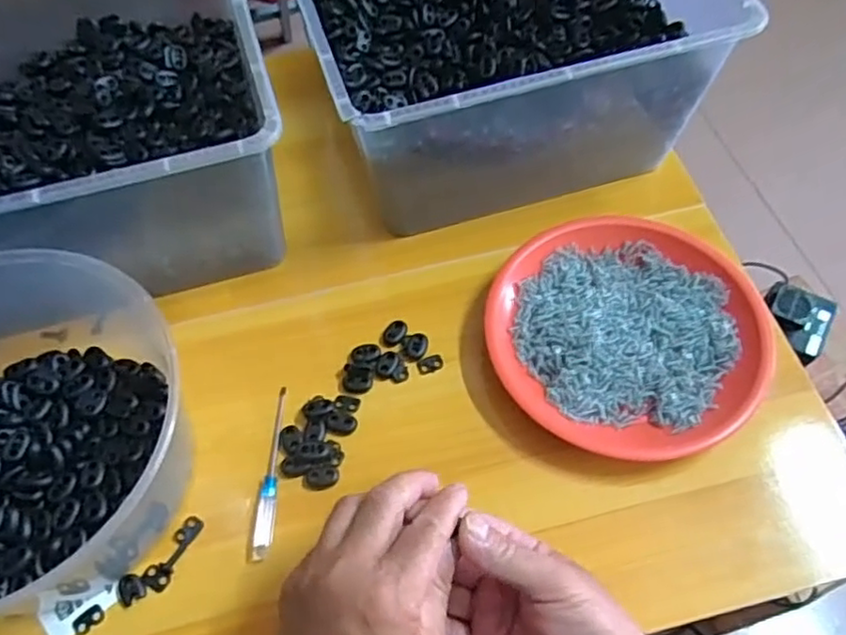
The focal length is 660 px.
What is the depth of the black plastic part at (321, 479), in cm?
44.4
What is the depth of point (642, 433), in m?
0.463
